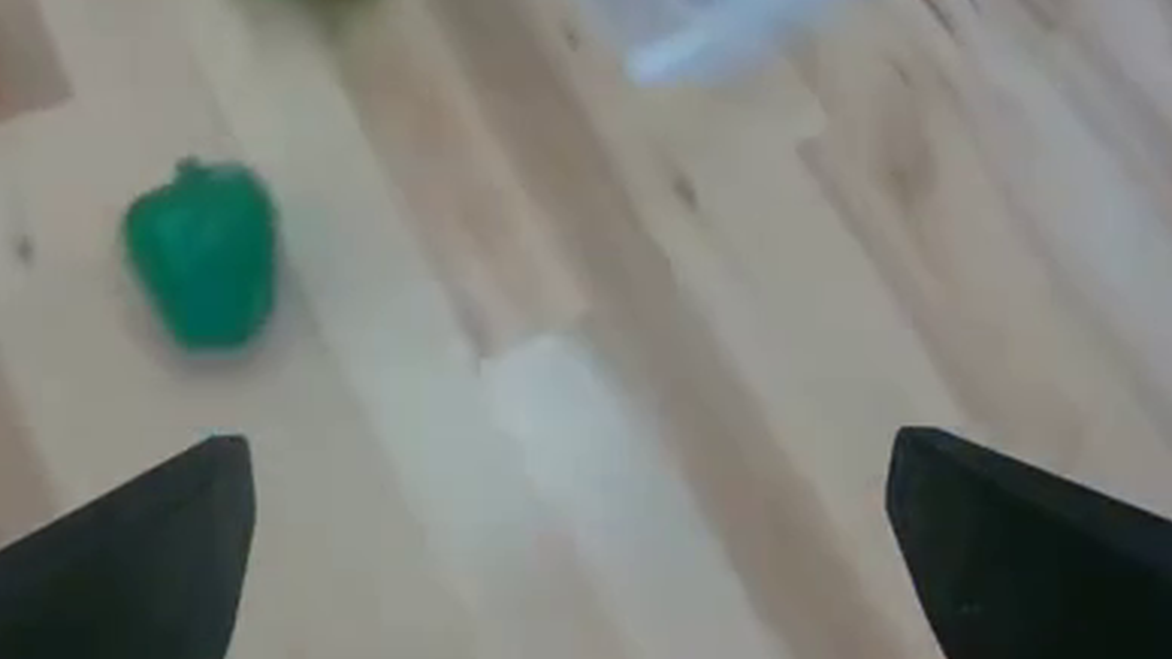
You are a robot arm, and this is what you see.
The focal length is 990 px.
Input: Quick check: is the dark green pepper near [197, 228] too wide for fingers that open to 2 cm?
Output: yep
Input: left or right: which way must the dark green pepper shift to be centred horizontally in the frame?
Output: right
